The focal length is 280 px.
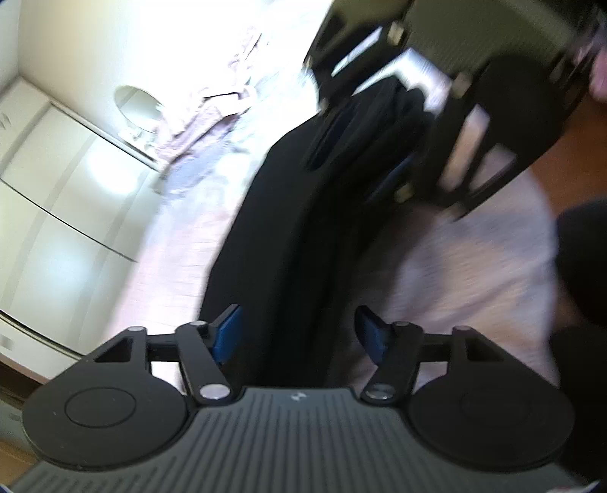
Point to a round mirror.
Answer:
(139,110)

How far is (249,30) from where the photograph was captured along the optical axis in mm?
843

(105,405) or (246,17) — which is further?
(246,17)

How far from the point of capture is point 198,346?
8.6 cm

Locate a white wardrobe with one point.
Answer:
(57,197)

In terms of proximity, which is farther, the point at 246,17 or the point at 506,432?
the point at 246,17

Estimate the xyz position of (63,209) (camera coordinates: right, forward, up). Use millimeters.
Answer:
(-2017, 1723, 360)

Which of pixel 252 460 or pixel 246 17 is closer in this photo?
pixel 252 460

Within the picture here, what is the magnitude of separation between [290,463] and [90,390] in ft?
0.179

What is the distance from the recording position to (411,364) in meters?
0.074

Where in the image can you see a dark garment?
(265, 242)

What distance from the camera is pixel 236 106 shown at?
0.814 meters

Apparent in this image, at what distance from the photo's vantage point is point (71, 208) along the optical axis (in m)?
1.781

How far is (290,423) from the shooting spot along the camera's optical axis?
0.175 feet

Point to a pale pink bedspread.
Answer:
(474, 265)

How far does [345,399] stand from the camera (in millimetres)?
61

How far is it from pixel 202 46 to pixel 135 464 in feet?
5.606

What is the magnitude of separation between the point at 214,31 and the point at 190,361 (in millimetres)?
1606

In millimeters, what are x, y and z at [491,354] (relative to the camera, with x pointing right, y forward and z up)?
(60, 72, -33)

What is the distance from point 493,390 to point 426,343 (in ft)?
0.113

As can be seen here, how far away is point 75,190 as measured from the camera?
1.809 metres
